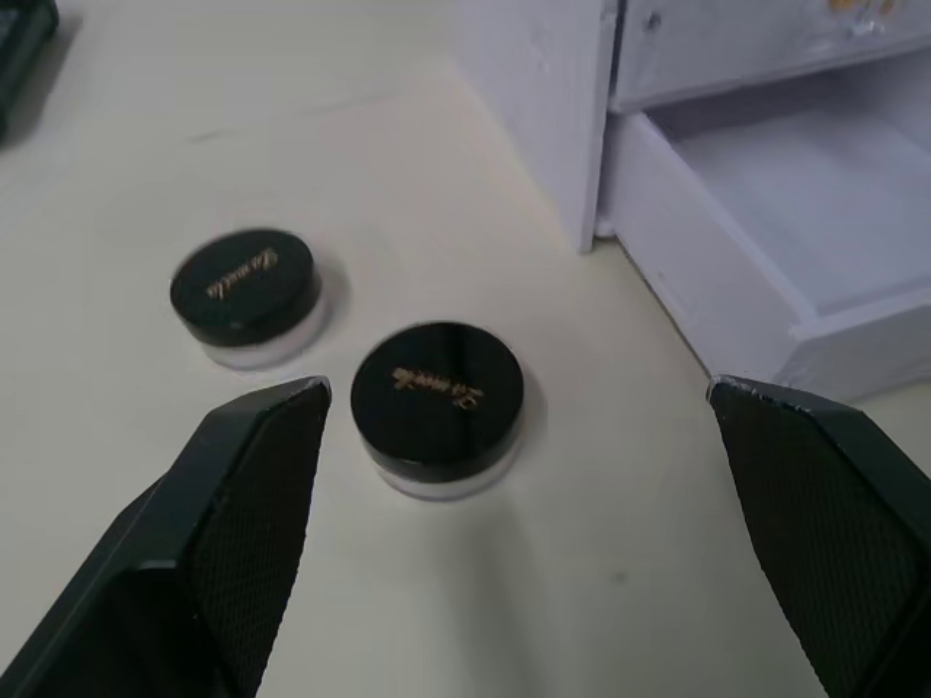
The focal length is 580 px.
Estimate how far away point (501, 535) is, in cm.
16.9
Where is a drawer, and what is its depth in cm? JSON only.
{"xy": [767, 207], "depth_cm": 22.4}
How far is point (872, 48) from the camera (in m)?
0.199
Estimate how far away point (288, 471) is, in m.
0.079
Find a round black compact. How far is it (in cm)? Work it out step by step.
Pixel: (438, 391)
Edge pixels: (437, 323), (437, 499)
Apparent span = 499 - 323 = 176 px
Real span: about 5.6 cm
Distance = focal length * real span / apparent span = 580 * 5.6 / 176 = 18.5 cm
